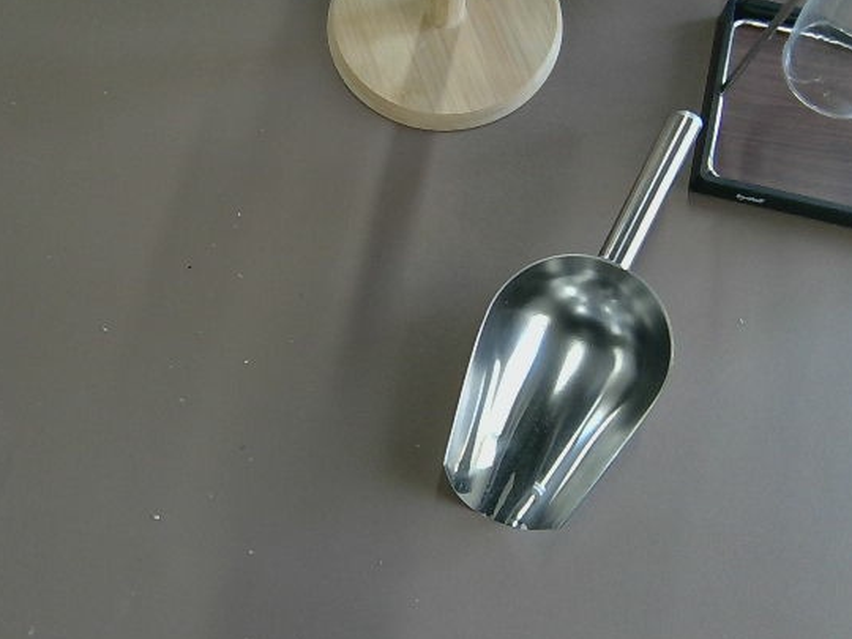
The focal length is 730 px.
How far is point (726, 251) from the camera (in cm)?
43.1
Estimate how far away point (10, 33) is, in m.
0.48
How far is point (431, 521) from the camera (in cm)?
39.2
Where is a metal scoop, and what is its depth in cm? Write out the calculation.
Pixel: (559, 385)
Edges: (490, 517), (692, 114)
Size in pixels = sqrt((692 - 490)^2 + (517 - 114)^2) = 451 px
Physical size ≈ 23.7 cm
Distance = focal length * physical size / size in pixels = 730 * 23.7 / 451 = 38.4 cm
